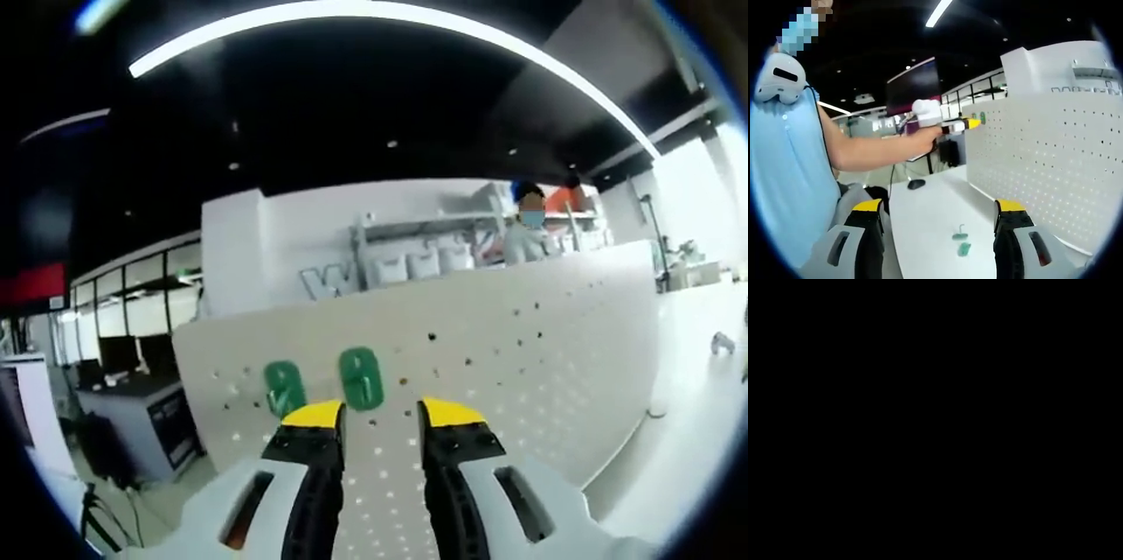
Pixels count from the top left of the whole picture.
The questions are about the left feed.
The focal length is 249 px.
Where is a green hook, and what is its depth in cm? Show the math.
Pixel: (361, 377)
Edge pixels: (341, 383), (380, 375)
Span in pixels = √((380 − 341)² + (383 − 375)²) = 40 px
True span ≈ 2.6 cm
Depth = focal length × true span ÷ span in pixels = 249 × 2.6 ÷ 40 = 16.2 cm
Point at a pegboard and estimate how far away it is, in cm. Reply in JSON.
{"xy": [526, 351], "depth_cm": 17.7}
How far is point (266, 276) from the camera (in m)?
2.258
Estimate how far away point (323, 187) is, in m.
2.637
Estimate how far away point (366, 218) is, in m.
2.126
